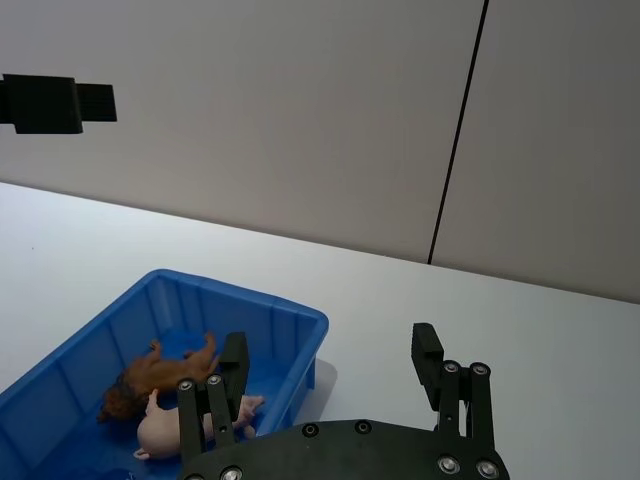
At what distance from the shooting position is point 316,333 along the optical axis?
1.022 feet

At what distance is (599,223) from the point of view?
1.440 ft

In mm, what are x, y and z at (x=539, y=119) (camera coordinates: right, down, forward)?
(229, -125, 404)

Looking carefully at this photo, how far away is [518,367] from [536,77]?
28.6 centimetres

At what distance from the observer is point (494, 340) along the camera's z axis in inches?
16.17

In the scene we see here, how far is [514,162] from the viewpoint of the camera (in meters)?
0.433

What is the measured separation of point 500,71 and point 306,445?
0.407m

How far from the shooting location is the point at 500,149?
430mm

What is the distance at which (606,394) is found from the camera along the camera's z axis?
1.181 feet

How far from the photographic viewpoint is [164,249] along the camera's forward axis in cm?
52.0

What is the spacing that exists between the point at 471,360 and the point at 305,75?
1.162ft

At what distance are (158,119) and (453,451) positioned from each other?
1.750ft

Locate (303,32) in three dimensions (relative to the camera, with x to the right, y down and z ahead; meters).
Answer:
(-0.016, -0.226, 0.425)

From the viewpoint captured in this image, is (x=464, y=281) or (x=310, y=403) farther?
(x=464, y=281)

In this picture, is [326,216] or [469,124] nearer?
[469,124]

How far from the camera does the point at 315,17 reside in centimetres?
41.5

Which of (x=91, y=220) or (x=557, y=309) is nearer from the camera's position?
(x=557, y=309)

